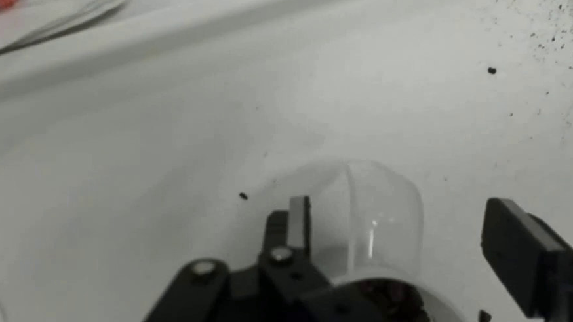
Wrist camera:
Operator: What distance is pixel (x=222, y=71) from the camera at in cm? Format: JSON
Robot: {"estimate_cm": 25.8}
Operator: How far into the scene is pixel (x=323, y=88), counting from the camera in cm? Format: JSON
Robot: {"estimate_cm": 25.8}
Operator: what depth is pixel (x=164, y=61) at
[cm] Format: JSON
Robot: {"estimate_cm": 25.7}
